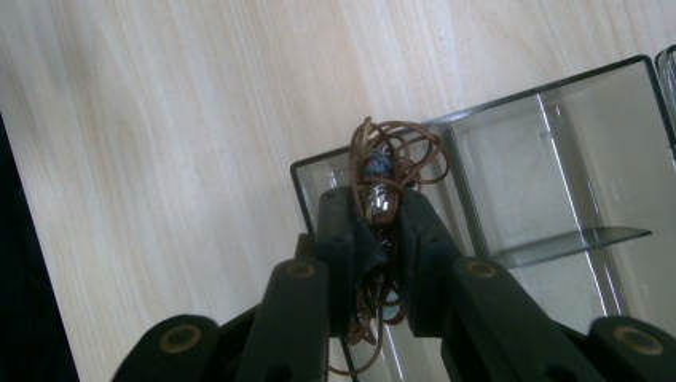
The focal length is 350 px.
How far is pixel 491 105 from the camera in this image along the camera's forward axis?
5.60 inches

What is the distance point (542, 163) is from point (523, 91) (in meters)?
0.035

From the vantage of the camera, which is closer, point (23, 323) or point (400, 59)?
point (400, 59)

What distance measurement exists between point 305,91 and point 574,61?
124mm

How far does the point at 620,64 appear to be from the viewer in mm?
149

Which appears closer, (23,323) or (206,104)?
(206,104)

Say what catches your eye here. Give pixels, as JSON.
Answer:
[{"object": "bead", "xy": [375, 166]}]

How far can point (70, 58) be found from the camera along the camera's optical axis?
181 millimetres

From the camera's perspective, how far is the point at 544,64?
157 millimetres

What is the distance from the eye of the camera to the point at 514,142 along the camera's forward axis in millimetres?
157

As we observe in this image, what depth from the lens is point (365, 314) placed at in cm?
8.9

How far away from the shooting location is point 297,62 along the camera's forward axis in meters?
0.168

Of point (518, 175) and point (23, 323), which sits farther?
point (23, 323)

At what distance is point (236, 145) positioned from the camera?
0.569ft

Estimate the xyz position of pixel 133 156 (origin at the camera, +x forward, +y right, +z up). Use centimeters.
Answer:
(17.9, -10.6, 1.8)

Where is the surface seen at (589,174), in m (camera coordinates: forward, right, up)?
(0.155, 0.113, 0.007)

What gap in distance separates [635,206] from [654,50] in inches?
2.72

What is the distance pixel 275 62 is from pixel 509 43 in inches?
4.34
